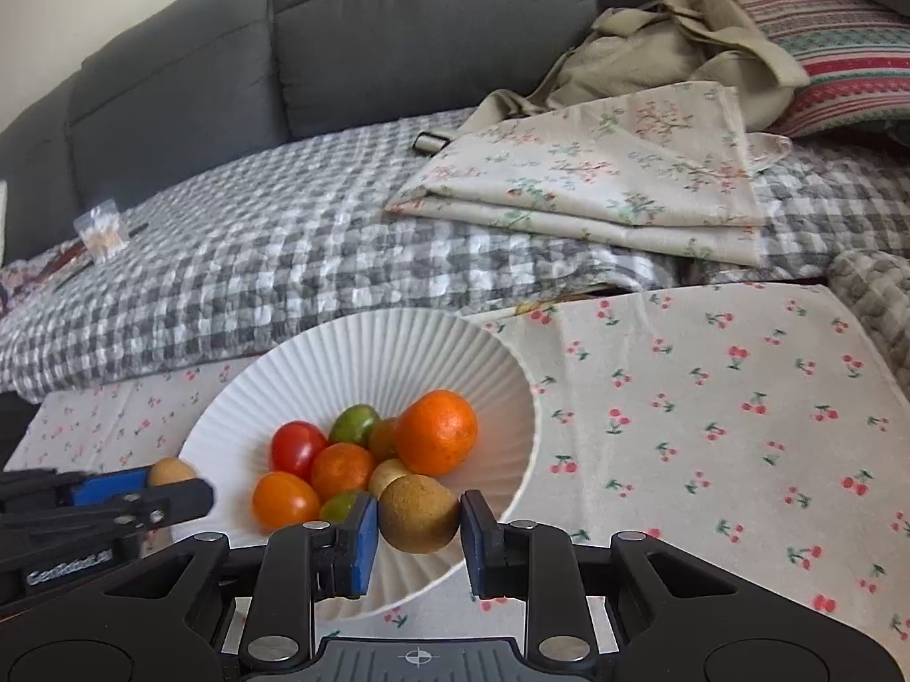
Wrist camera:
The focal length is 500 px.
Prompt: If the robot picked up the green tomato located at column 354, row 427, would it need to carry it left or right to reach the cherry-print cloth located at column 739, row 423?
Response: right

Prompt: For a robot that picked up the orange tomato located at column 439, row 427, which way would it carry it to reach the red tomato located at column 298, row 441, left or right in the frame?
Response: left

Prompt: In the camera's frame, what displacement brings the cherry-print cloth located at column 739, row 423 to where the white ribbed plate located at column 387, row 357 is? Give left/right, up/down and forward/back.
Response: left 19.5 cm, then up 3.9 cm, then forward 9.0 cm

Prompt: Given a maximum jaw aperture of 2 cm, is the orange tomato located at column 439, row 427 too wide to be grasped between the jaws? Write 1 for yes and 0 for no.
Response: 1

